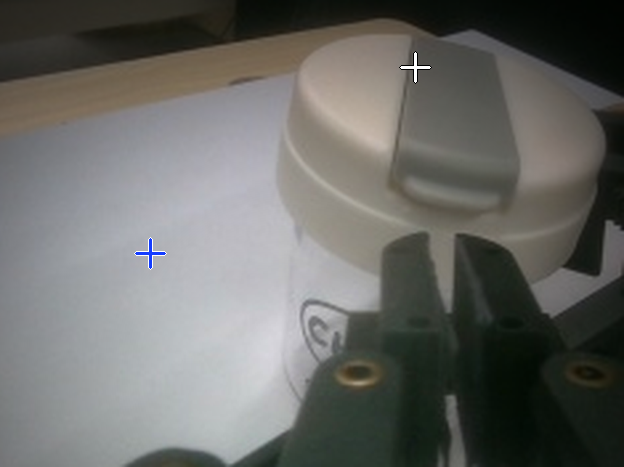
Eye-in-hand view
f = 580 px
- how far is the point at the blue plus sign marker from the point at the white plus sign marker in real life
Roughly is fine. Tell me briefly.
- Estimated: 16 cm.
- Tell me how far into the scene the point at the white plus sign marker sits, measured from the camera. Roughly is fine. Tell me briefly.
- 15 cm from the camera.
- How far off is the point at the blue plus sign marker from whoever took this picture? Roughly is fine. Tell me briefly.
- Looks like 26 cm.
